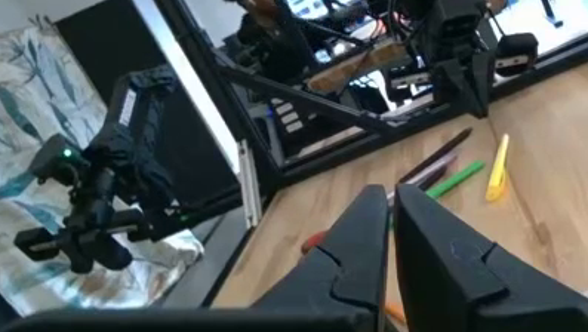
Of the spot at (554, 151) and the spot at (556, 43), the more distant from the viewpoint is the spot at (556, 43).
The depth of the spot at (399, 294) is 0.43 m.
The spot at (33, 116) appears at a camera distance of 2.76 m.
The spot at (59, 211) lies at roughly 2.69 m from the camera.
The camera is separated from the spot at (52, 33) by 3.11 m.
